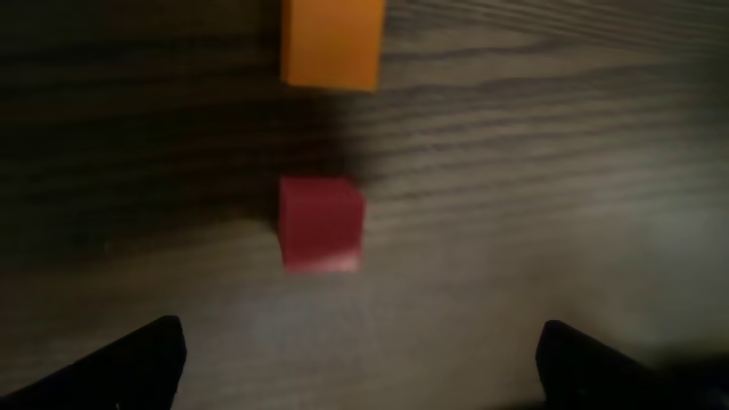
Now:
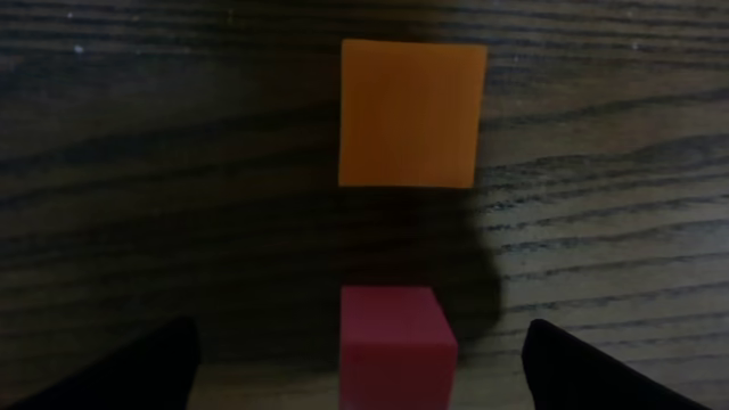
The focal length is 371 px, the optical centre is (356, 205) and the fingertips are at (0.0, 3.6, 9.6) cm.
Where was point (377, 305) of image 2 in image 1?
[309, 185]
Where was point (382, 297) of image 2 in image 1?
[311, 182]
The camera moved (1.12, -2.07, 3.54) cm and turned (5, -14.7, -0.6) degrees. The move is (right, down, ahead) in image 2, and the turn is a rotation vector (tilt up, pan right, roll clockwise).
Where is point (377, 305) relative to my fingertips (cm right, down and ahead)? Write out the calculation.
Same point in image 1: (309, 185)
Lens distortion: small
Without the rotation = (309, 185) rotated by (-5, 14.7, 0.6) degrees = (405, 218)
Disparity in y = 218 - 305 = -87 px
Pixels from centre = 218 - 205 = 13 px
Depth = (focal length × move down - pixels from centre × move ahead) / disparity = (371 × (-2.07) - 13 × 3.54) / (-87) = (-767.97 - 46.02) / (-87) = -813.99 / (-87) = 9.4 cm
Right of the camera = (x - centre x) × depth / focal length = (377 - 356) × 9.4 / 371 = 0.5 cm
Down from the camera = (y - centre y) × depth / focal length = (305 - 205) × 9.4 / 371 = 2.5 cm
From the fingertips = (right, down, depth) - fingertips = (0.5, 2.5, 9.4) - (0.0, 3.6, 9.6) = (0.5, -1.1, -0.2) cm
Between the fingers? maybe
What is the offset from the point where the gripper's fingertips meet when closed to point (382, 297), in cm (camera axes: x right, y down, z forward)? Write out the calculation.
Same point in image 1: (311, 182)
Lens distortion: small
Without the rotation = (311, 182) rotated by (-5, 14.7, 0.6) degrees = (407, 215)
Disparity in y = 215 - 297 = -82 px
Pixels from centre = 215 - 205 = 10 px
Depth = (focal length × move down - pixels from centre × move ahead) / disparity = (371 × (-2.07) - 10 × 3.54) / (-82) = (-767.97 - 35.4) / (-82) = -803.37 / (-82) = 9.8 cm
Right of the camera = (x - centre x) × depth / focal length = (382 - 356) × 9.8 / 371 = 0.7 cm
Down from the camera = (y - centre y) × depth / focal length = (297 - 205) × 9.8 / 371 = 2.4 cm
From the fingertips = (right, down, depth) - fingertips = (0.7, 2.4, 9.8) - (0.0, 3.6, 9.6) = (0.7, -1.2, 0.2) cm
Between the fingers? maybe
